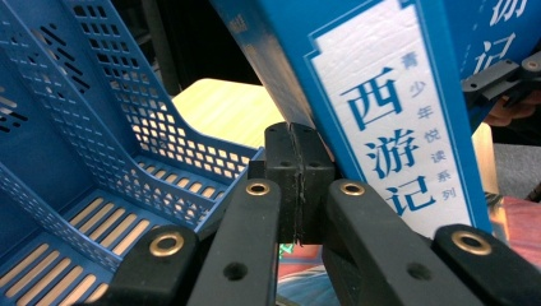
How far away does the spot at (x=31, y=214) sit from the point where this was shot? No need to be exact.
Approximately 322 millimeters
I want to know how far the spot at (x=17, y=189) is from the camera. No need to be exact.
Approximately 250 millimeters
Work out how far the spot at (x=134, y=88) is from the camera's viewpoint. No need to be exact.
Approximately 361 millimeters
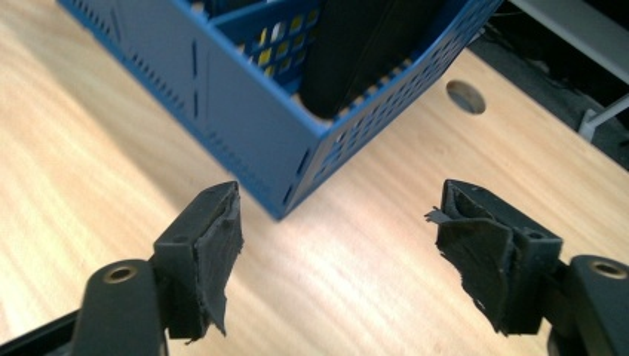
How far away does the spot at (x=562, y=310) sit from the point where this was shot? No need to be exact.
Approximately 62 millimeters
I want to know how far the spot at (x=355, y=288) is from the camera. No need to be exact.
Approximately 208 millimeters
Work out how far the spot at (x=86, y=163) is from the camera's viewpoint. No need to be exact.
Approximately 198 millimeters
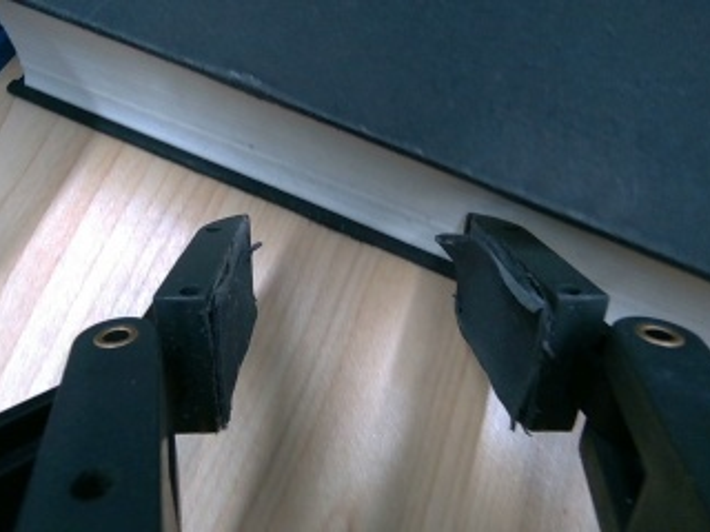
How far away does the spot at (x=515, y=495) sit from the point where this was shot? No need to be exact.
Approximately 96 millimeters
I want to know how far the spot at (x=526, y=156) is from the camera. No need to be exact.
Approximately 82 millimeters
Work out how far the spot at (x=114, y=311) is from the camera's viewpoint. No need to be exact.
Approximately 105 millimeters
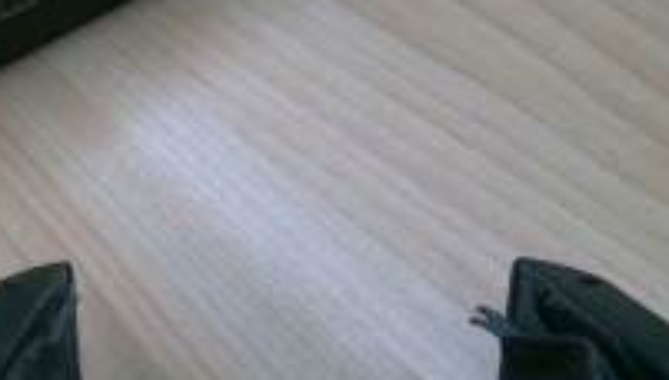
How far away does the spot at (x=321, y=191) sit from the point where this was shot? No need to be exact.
Approximately 134 millimeters
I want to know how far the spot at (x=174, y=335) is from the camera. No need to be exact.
Approximately 114 millimeters
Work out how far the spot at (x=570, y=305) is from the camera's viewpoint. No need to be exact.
Approximately 82 millimeters
